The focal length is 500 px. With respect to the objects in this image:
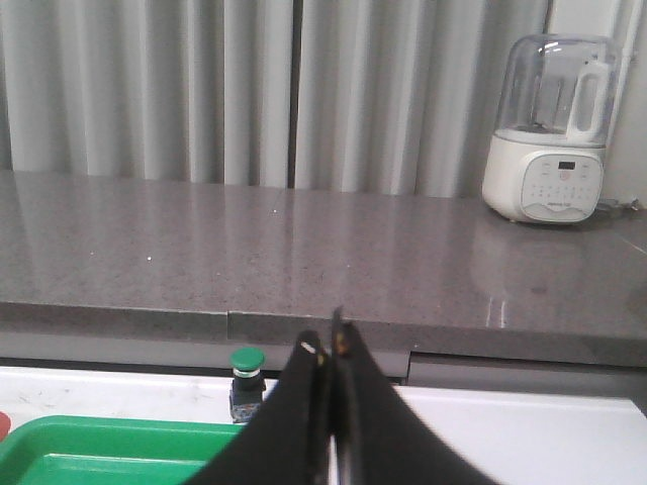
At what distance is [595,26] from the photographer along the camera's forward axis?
3.525 feet

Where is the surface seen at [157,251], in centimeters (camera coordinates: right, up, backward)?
(-25.4, -3.2, -77.7)

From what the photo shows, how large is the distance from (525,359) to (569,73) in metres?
0.635

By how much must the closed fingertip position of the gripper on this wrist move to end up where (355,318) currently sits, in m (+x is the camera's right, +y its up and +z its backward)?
(0.040, -0.077, -0.497)

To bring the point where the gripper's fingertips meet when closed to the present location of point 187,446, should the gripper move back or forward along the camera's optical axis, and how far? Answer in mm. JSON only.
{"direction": "forward", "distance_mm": 386}

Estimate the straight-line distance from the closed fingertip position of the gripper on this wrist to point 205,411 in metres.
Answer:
0.514

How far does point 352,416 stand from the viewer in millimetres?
78

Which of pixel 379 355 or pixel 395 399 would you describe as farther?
pixel 379 355

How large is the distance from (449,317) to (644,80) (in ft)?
2.777

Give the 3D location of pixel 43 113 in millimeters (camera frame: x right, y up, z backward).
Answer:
(-646, 274, -1174)

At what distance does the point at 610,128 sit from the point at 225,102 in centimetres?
80.8

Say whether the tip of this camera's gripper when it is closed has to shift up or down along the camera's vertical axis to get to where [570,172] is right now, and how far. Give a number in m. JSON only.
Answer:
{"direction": "up", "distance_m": 0.143}

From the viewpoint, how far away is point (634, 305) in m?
0.696

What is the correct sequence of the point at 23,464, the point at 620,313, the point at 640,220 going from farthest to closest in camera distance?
the point at 640,220
the point at 620,313
the point at 23,464

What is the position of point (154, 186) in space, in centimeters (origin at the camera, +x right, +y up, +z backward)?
(-37.7, 10.1, -113.4)

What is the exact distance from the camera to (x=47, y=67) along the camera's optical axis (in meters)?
1.146

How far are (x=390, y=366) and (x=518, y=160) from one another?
547mm

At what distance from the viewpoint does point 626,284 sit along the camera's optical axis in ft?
2.510

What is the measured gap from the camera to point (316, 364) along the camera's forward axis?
0.094 metres

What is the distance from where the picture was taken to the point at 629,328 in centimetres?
63.1

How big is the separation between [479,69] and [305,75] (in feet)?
1.279

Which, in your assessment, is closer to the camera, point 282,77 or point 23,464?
point 23,464

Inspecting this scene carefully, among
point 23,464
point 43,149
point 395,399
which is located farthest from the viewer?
point 43,149

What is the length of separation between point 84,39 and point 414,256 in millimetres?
857

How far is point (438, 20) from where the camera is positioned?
1.117 meters

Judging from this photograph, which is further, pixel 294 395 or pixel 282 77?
pixel 282 77

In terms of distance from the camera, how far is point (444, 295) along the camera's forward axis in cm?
68.8
